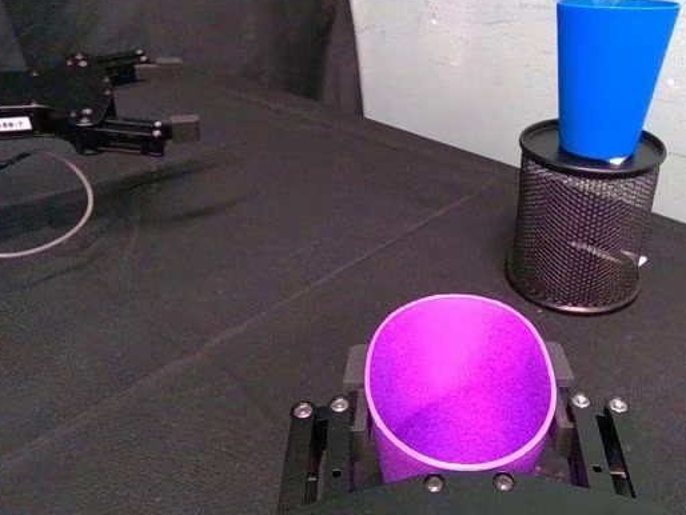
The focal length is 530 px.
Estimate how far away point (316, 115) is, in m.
0.671
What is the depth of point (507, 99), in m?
0.843
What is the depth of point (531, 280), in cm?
33.4
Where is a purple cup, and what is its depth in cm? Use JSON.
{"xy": [461, 388], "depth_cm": 17.3}
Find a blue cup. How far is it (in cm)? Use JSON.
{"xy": [611, 40], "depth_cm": 26.1}
